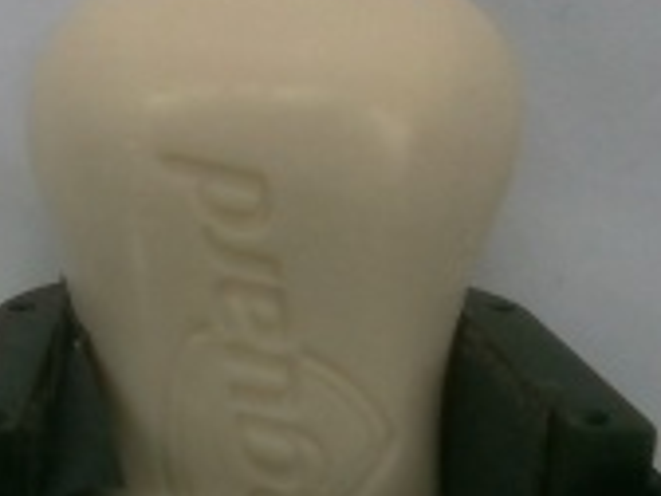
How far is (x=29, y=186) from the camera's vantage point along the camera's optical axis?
11.9 cm

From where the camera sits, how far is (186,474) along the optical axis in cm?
8.1

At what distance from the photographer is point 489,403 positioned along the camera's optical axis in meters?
0.085

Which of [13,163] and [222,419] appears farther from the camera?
[13,163]

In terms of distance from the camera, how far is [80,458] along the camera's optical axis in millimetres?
76

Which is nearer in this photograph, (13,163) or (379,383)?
(379,383)

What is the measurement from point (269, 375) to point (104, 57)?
3.5 cm

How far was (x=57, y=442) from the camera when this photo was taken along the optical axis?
76 mm

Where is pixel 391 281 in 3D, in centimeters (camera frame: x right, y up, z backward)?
(0.5, -0.3, -8.3)

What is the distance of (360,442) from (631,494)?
0.023 meters

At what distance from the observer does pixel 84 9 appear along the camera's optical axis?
0.087 meters

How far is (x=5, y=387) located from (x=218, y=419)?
0.020m

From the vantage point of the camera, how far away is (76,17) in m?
0.087

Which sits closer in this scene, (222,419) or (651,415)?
(222,419)

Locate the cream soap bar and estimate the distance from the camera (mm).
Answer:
[277,332], 81 mm

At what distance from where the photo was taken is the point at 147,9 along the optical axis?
8.3 centimetres

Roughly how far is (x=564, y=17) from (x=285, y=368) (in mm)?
68

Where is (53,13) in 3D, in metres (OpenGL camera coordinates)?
(-0.038, 0.033, -0.115)
